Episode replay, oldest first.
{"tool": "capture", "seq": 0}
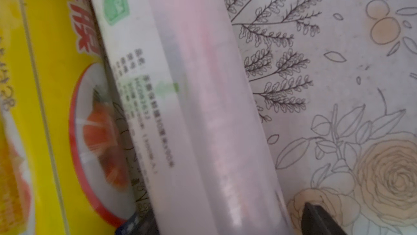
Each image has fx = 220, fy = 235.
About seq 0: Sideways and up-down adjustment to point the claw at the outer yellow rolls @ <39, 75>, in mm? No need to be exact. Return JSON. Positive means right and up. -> {"right_mm": -77, "up_mm": 58}
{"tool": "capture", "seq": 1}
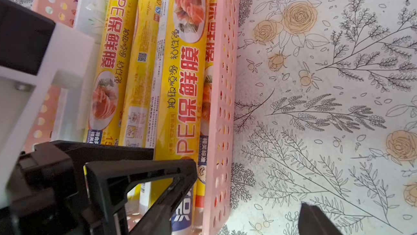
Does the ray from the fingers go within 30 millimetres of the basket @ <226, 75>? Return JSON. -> {"estimate": true}
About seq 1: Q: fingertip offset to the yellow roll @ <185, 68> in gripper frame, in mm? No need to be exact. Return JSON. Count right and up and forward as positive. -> {"right_mm": -47, "up_mm": 20, "forward_mm": 132}
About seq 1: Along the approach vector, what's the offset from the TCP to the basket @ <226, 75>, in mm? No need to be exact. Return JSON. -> {"estimate_mm": 138}
